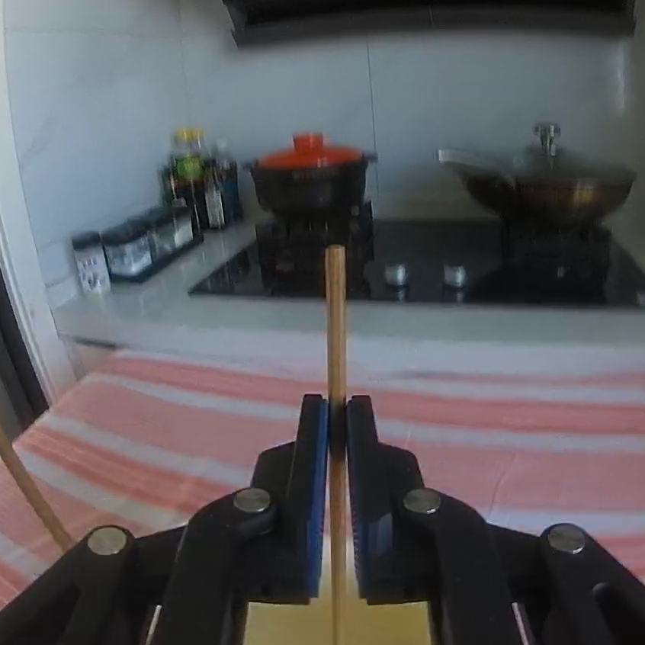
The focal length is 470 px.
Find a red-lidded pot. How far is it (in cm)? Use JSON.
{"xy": [313, 177], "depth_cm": 77.1}
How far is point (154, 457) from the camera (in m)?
0.463
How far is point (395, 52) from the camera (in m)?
0.960
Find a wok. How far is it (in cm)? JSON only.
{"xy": [547, 187], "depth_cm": 61.7}
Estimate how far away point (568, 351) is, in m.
0.513
